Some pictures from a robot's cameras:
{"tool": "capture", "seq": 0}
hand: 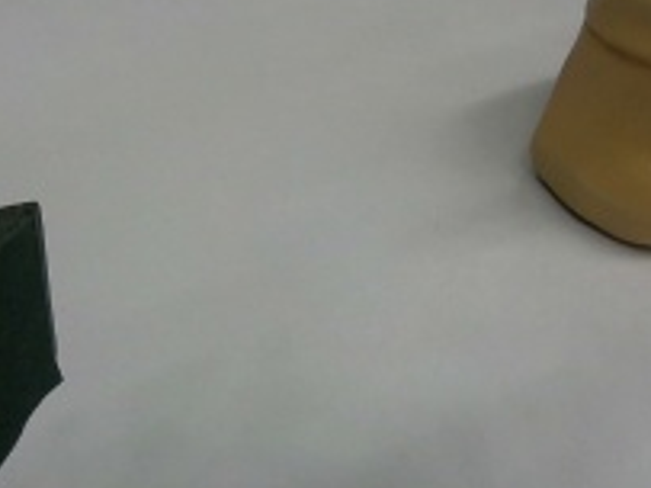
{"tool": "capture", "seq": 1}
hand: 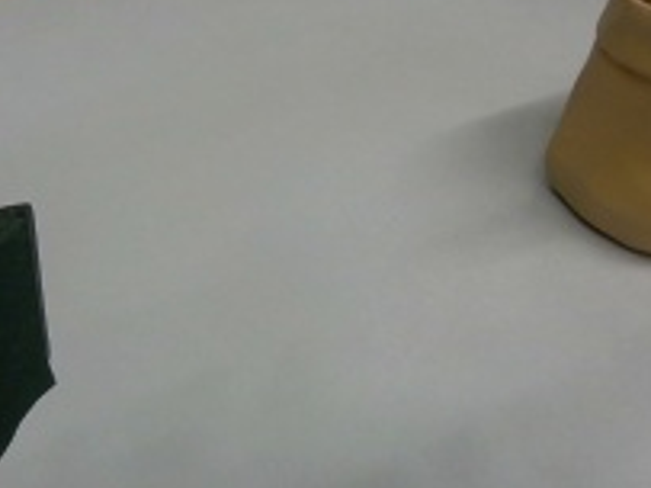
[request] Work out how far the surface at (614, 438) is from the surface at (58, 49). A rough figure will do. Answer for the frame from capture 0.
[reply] Around 26 centimeters.
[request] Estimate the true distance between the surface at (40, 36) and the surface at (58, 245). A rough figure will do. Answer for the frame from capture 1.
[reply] ~15 centimeters
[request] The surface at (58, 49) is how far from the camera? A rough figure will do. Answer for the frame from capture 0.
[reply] The camera is 30 centimeters from the surface at (58, 49).
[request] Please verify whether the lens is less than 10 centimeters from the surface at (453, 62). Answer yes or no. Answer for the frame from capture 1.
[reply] no
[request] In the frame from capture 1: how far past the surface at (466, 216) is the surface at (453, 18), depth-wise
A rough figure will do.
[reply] Estimated 10 centimeters.
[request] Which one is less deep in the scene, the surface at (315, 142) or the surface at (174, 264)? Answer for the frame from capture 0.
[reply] Closer: the surface at (174, 264)
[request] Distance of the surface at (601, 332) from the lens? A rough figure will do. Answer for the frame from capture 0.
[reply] About 20 centimeters.
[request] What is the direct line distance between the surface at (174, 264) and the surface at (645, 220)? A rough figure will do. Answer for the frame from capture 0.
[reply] Estimated: 15 centimeters.
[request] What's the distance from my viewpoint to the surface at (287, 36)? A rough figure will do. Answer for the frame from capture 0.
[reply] Somewhere near 31 centimeters.
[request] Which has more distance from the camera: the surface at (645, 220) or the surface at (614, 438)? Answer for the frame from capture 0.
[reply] The surface at (645, 220) is deeper.
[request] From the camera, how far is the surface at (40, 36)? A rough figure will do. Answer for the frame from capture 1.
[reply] It's about 33 centimeters away.
